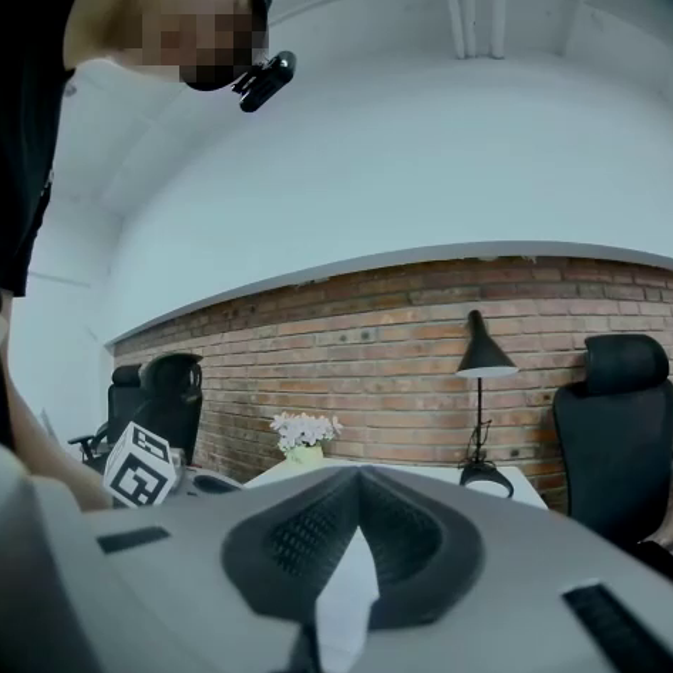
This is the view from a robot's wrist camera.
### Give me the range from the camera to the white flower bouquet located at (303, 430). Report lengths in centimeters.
66

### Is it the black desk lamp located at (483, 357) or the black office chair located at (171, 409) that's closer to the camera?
black desk lamp

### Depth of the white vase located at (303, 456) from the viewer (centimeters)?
68

